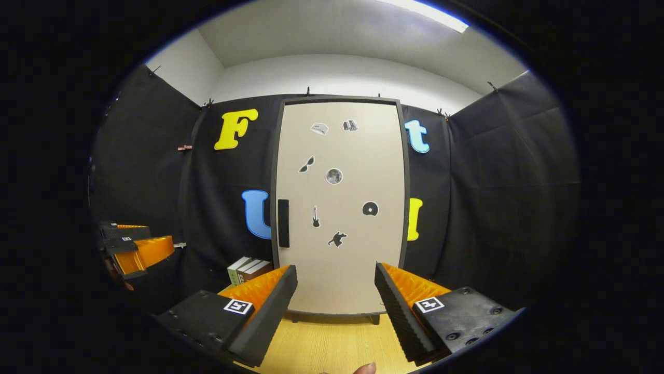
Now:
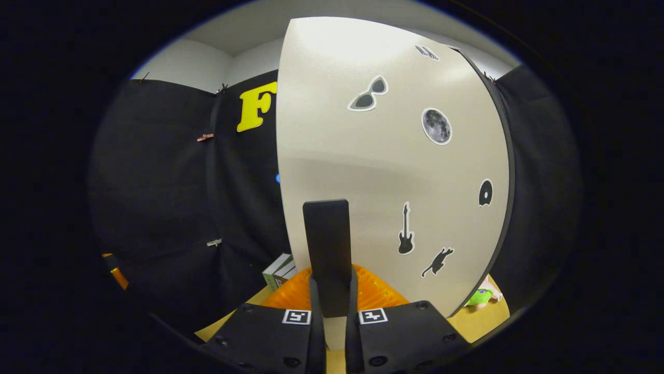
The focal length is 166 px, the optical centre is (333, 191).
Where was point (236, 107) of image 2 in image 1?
[217, 125]
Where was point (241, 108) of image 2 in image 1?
[221, 128]
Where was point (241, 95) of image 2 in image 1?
[224, 115]
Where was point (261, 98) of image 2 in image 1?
[239, 122]
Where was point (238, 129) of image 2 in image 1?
[216, 147]
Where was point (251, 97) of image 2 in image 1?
[231, 119]
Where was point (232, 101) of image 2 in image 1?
[214, 118]
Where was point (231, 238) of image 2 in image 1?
[195, 243]
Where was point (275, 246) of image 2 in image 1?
[234, 254]
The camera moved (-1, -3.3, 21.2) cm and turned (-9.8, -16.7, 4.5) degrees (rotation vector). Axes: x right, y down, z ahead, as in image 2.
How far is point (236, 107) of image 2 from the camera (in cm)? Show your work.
Match in image 1: (217, 125)
Lens distortion: too large to triangulate
Estimated depth ≈ 67.8 cm
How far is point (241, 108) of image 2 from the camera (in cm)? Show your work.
Match in image 1: (221, 128)
Lens distortion: too large to triangulate
Estimated depth ≈ 68.4 cm
